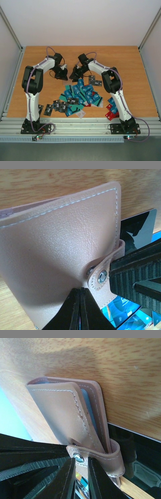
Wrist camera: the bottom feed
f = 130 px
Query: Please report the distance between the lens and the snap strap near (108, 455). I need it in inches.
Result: Depth: 3.1 inches.
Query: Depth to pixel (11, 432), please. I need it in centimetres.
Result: Close to 59.1 centimetres.
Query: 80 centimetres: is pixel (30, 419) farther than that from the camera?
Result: No
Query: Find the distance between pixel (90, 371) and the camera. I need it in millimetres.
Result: Somewhere near 69 millimetres.
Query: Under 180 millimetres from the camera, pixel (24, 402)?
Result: No
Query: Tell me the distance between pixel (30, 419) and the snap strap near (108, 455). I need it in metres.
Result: Estimated: 0.281 metres.
